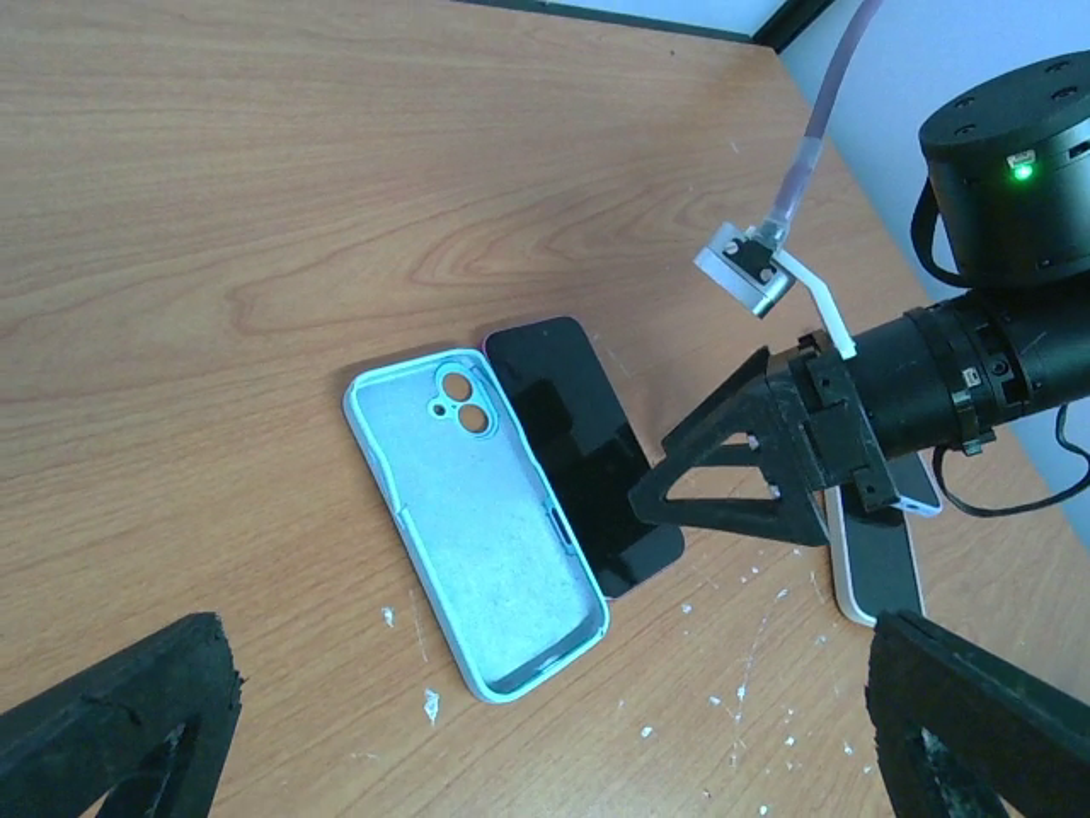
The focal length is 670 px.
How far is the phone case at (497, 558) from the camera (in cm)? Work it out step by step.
True size ~ 15.2 cm
Endpoints: (408, 362), (551, 676)
Apparent size = sqrt((551 - 408)**2 + (676 - 362)**2) = 345 px
Depth = focal length * true size / apparent size = 670 * 15.2 / 345 = 29.5 cm
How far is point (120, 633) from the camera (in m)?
0.22
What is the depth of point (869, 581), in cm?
42.7
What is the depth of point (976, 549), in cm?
54.7
